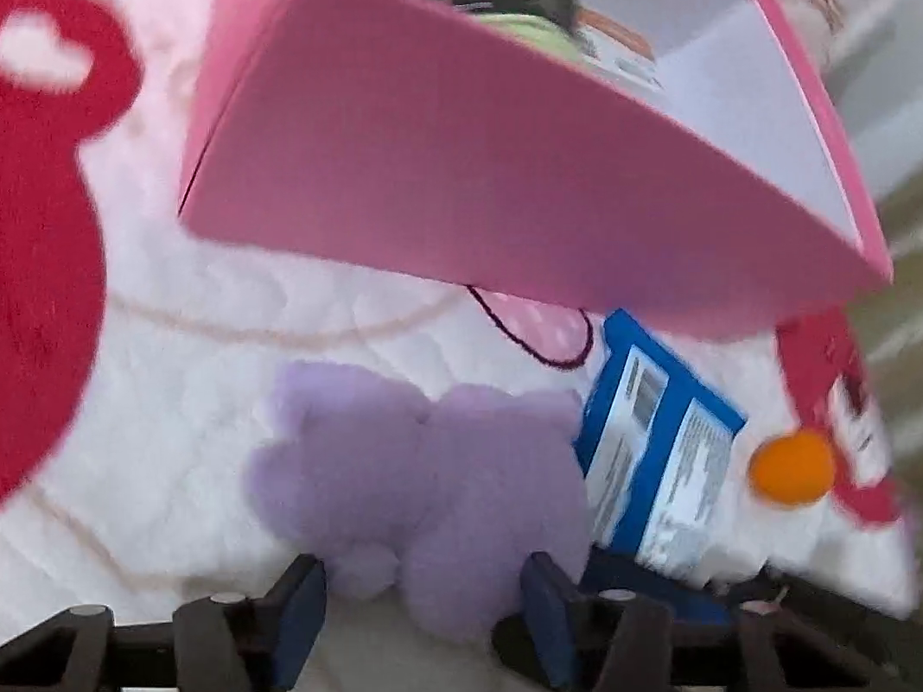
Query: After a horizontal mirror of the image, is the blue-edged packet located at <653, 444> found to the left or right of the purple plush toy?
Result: left
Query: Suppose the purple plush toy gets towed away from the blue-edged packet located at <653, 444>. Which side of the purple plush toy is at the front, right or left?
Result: left
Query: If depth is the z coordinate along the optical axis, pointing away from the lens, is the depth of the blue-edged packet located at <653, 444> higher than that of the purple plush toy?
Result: yes
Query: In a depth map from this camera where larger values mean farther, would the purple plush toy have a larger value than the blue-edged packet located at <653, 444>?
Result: no
